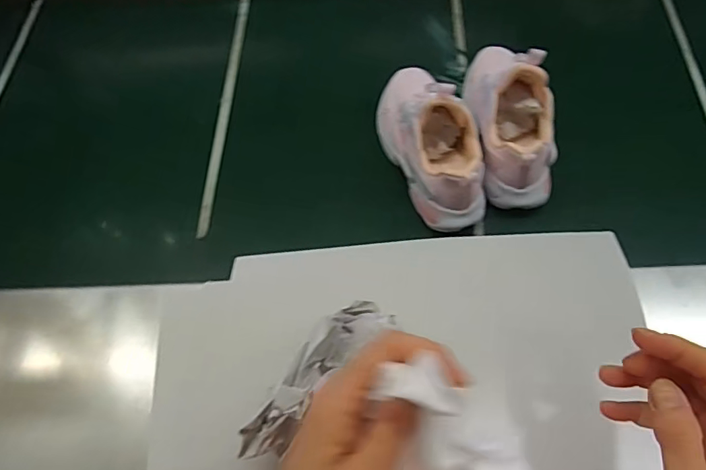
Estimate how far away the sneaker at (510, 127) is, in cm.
56.2
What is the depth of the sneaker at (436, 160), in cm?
55.5
